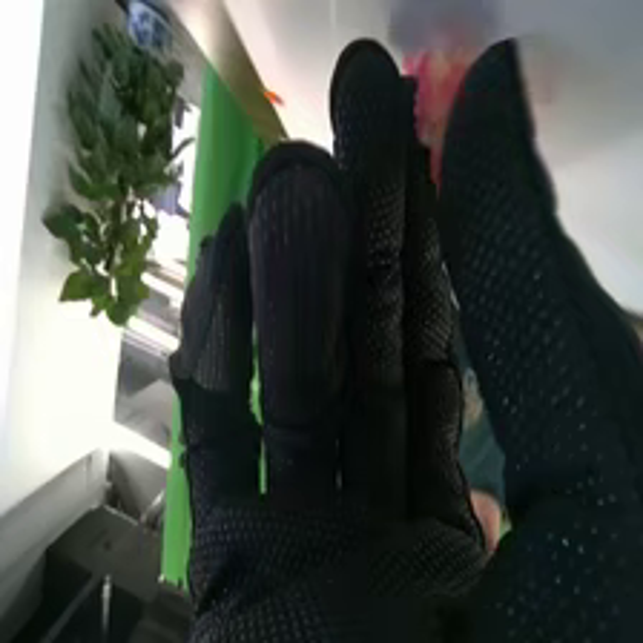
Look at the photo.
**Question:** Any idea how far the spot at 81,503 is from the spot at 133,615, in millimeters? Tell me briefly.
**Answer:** The straight-line distance between the spot at 81,503 and the spot at 133,615 is 826 mm.

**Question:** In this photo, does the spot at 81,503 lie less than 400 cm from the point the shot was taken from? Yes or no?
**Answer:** yes

